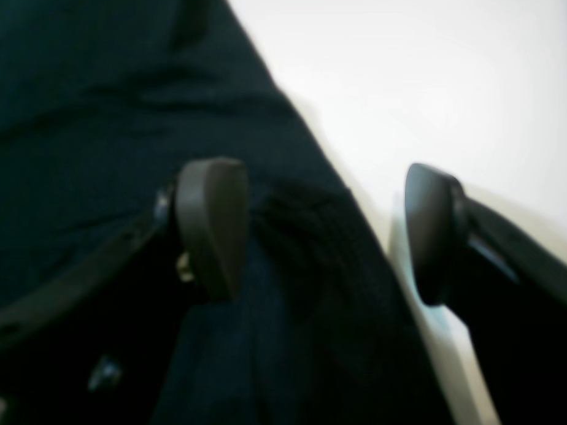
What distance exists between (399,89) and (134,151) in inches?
4.29

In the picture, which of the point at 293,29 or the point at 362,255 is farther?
the point at 293,29

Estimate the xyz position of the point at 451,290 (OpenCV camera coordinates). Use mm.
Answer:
(41, 19, 78)

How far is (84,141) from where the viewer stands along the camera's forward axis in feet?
0.482

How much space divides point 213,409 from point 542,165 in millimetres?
144

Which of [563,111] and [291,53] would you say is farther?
[291,53]

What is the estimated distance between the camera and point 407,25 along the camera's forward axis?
13.7 centimetres

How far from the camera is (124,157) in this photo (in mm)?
141

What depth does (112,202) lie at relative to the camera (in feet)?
0.455

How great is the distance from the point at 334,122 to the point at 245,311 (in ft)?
0.268

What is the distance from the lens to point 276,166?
121 millimetres

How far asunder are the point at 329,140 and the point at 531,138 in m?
0.077

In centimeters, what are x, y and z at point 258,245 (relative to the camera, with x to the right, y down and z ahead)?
(-0.8, 1.1, 11.7)

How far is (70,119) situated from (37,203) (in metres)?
0.037

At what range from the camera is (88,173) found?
0.143 metres

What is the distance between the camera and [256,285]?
0.114 meters

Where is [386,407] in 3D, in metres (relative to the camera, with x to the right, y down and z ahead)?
(0.031, 0.059, 0.098)

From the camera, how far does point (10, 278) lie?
0.471 ft

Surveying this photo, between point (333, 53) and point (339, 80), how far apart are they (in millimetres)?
13

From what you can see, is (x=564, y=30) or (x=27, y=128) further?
(x=27, y=128)

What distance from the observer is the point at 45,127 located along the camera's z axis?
0.153m
